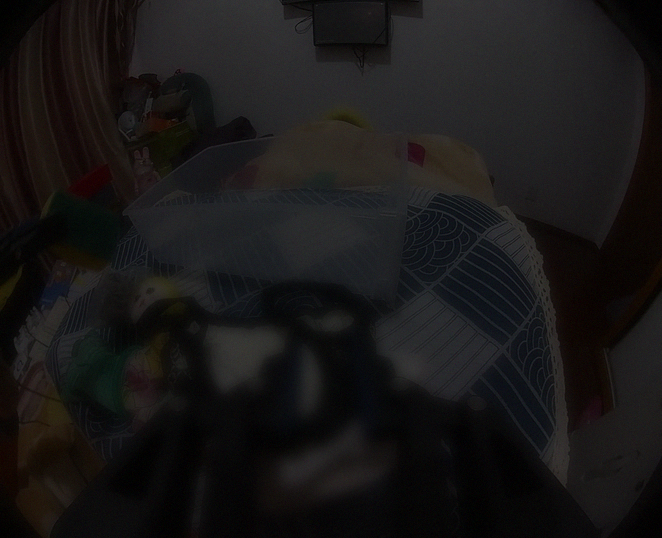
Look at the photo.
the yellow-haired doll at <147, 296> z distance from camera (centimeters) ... 16.0
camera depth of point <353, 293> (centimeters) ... 18.2
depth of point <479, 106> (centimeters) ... 98.7
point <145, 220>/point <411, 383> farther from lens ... point <145, 220>
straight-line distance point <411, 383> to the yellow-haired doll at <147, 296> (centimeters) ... 18.3
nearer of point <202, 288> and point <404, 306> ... point <404, 306>
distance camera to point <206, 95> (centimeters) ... 124.1
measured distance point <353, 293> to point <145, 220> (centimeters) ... 19.3
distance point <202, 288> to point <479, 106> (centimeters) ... 155.6
